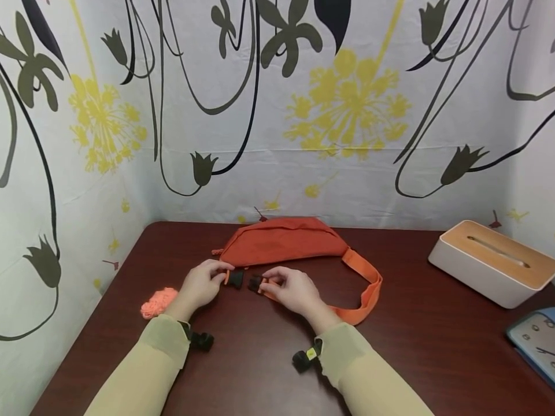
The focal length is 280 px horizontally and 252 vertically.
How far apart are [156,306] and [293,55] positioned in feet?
2.019

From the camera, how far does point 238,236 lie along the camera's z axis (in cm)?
71.3

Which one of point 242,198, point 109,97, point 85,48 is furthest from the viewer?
point 242,198

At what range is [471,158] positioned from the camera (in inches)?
26.55

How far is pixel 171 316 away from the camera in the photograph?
1.614 ft

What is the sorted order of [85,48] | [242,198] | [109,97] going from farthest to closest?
[242,198] > [109,97] > [85,48]

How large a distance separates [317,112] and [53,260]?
0.601 metres

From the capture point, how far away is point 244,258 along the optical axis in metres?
0.669

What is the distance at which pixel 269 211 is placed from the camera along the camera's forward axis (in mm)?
788

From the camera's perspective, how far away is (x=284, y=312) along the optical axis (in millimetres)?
595

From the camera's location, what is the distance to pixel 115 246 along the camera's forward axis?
0.638 meters

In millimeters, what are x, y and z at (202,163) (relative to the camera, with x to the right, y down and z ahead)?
(-188, -123, 674)

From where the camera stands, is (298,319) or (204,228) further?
(204,228)

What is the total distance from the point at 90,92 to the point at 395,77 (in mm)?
613

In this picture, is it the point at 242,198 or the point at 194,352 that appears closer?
the point at 194,352

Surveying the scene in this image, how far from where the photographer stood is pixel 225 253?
678 millimetres

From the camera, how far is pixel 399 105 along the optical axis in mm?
584

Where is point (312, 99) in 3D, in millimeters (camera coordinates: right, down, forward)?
(70, -246, 577)

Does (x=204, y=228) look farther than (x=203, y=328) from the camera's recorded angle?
Yes

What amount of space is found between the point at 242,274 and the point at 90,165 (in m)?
0.427

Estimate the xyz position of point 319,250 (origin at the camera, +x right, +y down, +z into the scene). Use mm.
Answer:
(102, 116, 706)

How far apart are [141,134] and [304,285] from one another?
0.562 meters

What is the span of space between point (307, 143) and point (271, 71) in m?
0.183
